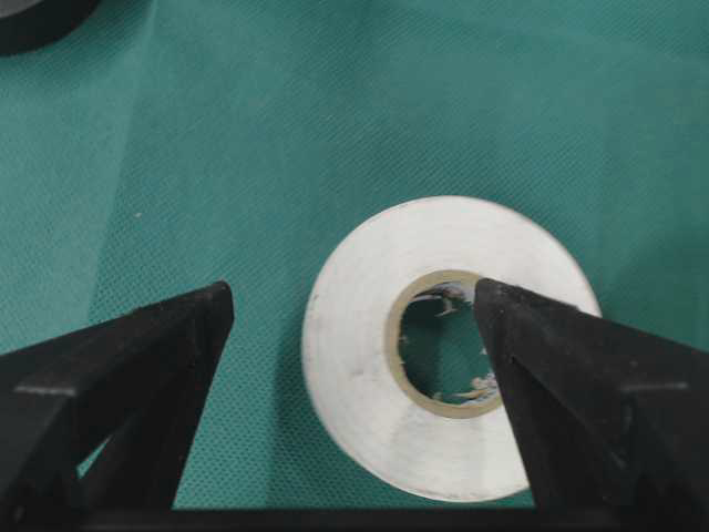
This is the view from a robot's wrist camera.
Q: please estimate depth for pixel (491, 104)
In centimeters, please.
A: That's 21.2 cm.
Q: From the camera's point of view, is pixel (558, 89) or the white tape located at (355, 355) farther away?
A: Pixel (558, 89), it's more distant.
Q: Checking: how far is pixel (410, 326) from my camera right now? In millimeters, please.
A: I'd say 195 mm.
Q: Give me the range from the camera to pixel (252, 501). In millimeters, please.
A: About 183 mm.
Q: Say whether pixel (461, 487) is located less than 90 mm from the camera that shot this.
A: No
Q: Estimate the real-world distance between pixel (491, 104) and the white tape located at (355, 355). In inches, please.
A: 3.5 in
